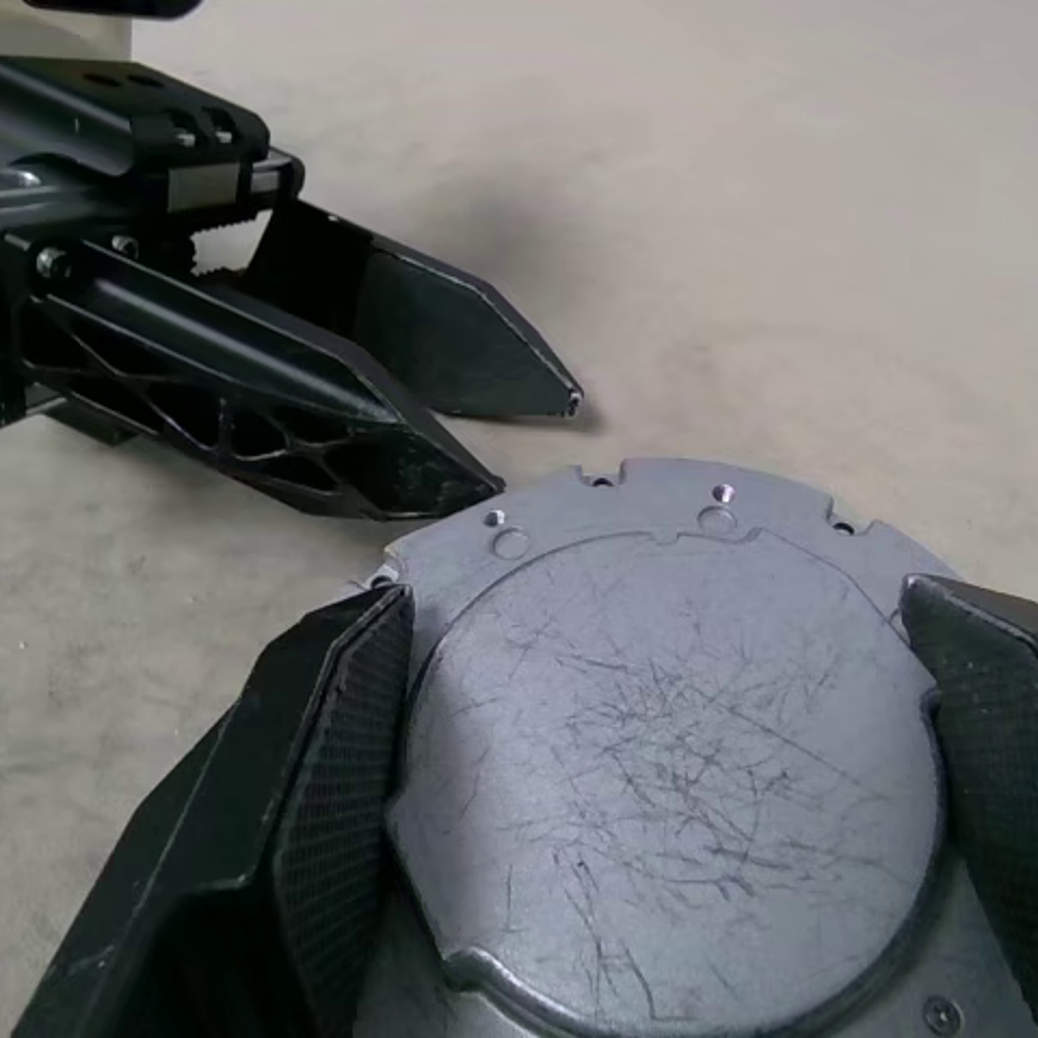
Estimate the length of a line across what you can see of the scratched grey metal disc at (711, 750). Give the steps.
True size ≈ 5.4 cm
Endpoints: (408, 745), (935, 754)
Apparent size = √((935 - 408)² + (754 - 745)²) = 527 px
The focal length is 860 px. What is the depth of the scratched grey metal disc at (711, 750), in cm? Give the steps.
Distance from the camera = focal length × true size / apparent size = 860 × 5.4 / 527 = 8.8 cm
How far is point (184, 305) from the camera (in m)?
0.12
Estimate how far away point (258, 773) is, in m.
0.06
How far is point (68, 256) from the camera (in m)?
0.12
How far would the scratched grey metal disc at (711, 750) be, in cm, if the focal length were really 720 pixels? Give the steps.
Distance from the camera = focal length × true size / apparent size = 720 × 5.4 / 527 = 7.4 cm
